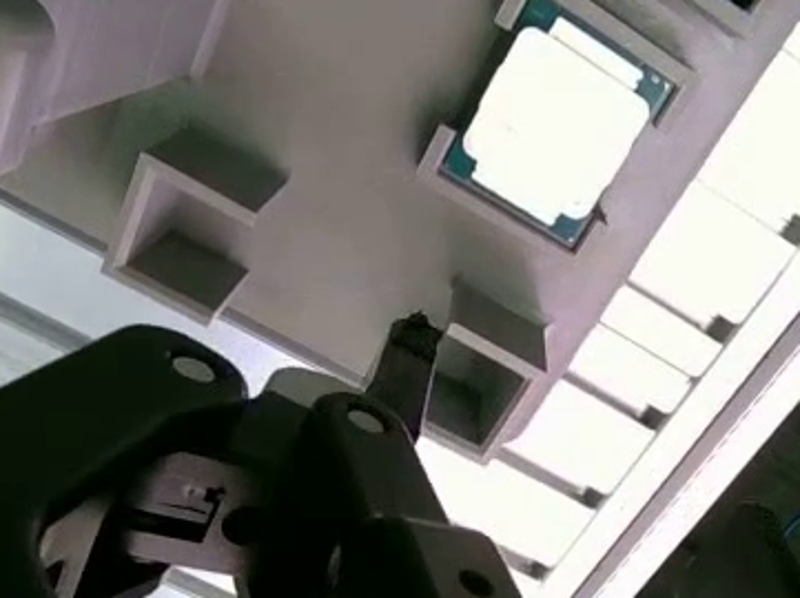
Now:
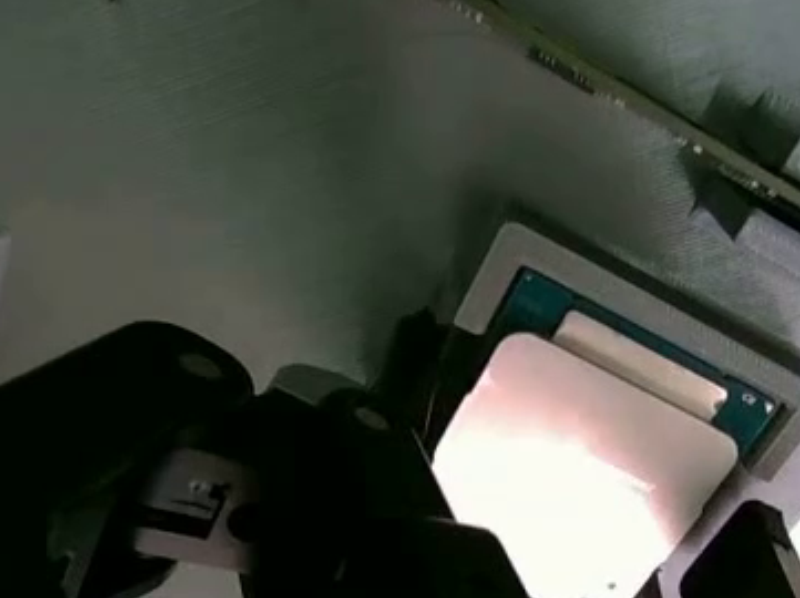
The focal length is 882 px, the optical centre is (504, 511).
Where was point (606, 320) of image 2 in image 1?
[577, 23]
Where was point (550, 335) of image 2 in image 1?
[547, 31]
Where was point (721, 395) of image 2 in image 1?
[639, 75]
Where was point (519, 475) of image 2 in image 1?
[524, 119]
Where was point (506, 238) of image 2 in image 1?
out of view
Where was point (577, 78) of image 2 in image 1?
out of view
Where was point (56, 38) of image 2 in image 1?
out of view
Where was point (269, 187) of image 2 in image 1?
out of view
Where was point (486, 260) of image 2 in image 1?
out of view
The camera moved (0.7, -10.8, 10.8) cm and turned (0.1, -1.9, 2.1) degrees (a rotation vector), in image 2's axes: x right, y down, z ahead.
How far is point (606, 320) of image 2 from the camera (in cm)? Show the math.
Same point in image 1: (577, 23)
Lens distortion: small
With the camera's turn undone = (577, 23) rotated by (-0.1, 1.9, -2.1) degrees = (588, 21)
Parallax in y = 21 - 320 = -299 px
Pixels from centre = 21 - 511 = -490 px
Depth = (focal length * move down - pixels from centre * move ahead) / parallax = (882 * (-10.8) - (-490) * 10.8) / (-299) = (-9525.6 - (-5292)) / (-299) = -4233.6 / (-299) = 14.2 cm
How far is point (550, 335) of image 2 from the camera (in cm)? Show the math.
Same point in image 1: (547, 31)
Lens distortion: small
With the camera's turn undone = (547, 31) rotated by (-0.1, 1.9, -2.1) degrees = (559, 30)
Parallax in y = 30 - 335 = -305 px
Pixels from centre = 30 - 511 = -481 px
Depth = (focal length * move down - pixels from centre * move ahead) / parallax = (882 * (-10.8) - (-481) * 10.8) / (-305) = (-9525.6 - (-5194.8)) / (-305) = -4330.8 / (-305) = 14.2 cm
